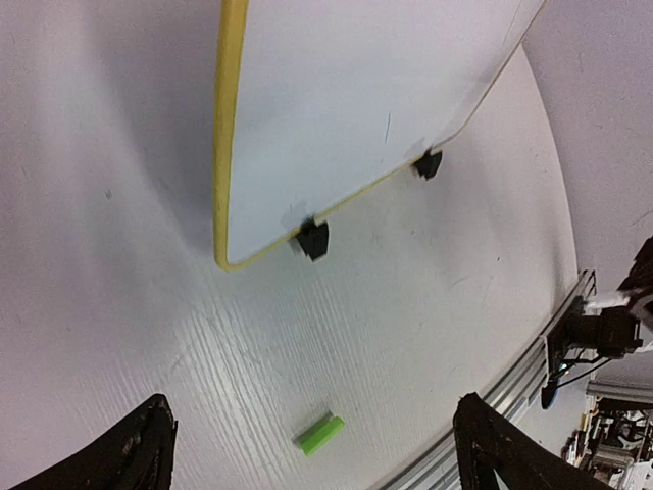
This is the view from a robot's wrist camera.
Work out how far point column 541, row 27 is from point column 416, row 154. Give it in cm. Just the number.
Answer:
59.9
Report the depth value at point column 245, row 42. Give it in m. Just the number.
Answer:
0.086
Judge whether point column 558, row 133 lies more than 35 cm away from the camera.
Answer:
Yep
